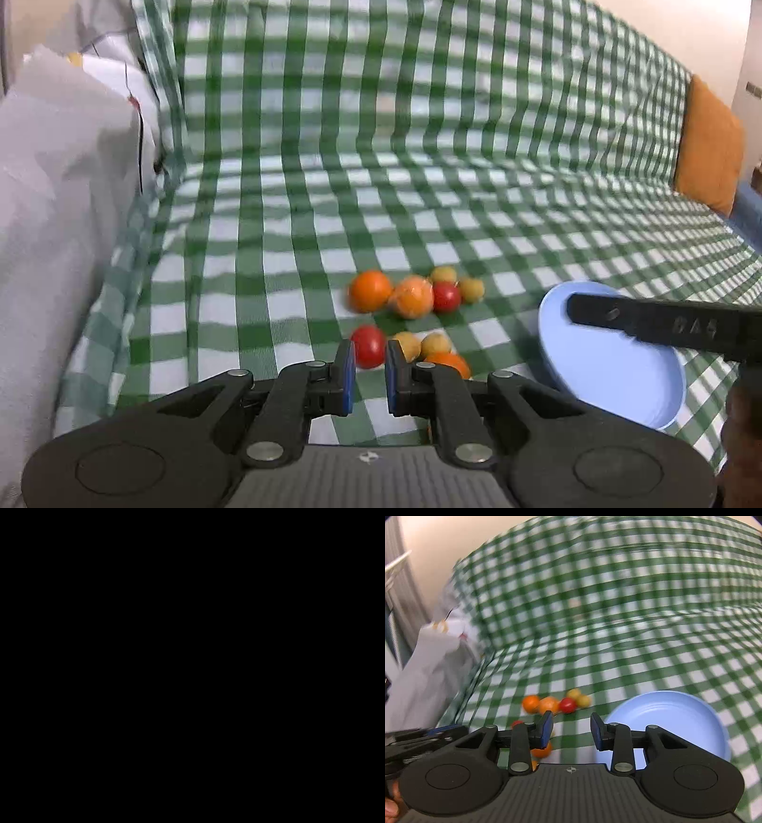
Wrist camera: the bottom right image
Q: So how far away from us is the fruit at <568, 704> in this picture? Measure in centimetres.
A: That's 34.1 centimeters.
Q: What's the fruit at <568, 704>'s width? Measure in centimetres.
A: Around 3.8 centimeters, I'd say.
